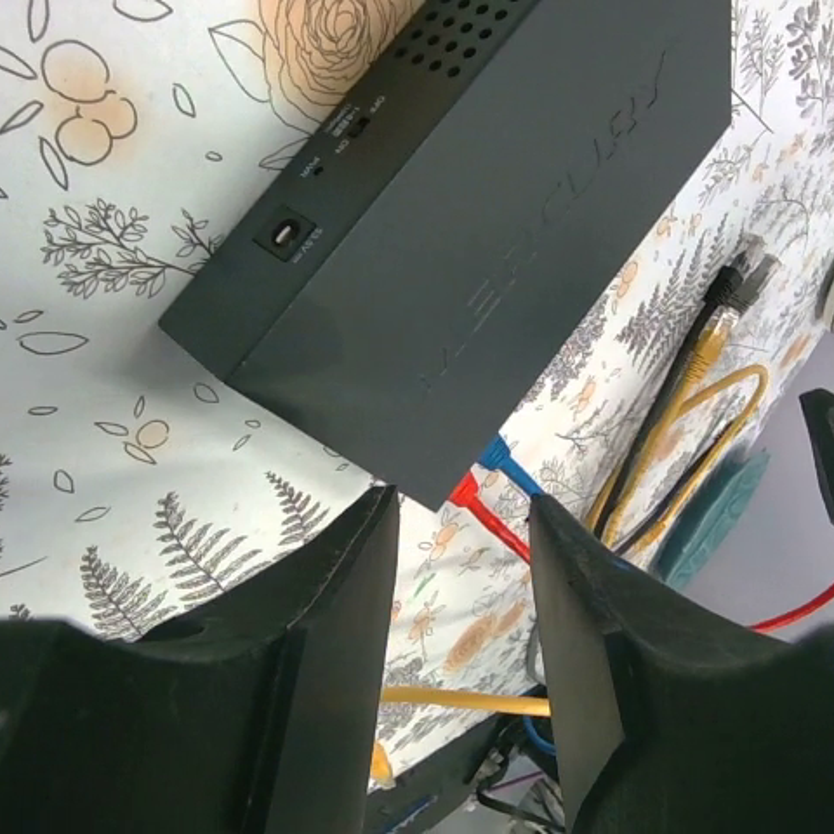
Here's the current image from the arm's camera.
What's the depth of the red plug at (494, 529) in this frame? The depth of the red plug at (494, 529) is 279 mm.
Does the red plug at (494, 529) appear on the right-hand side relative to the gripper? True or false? True
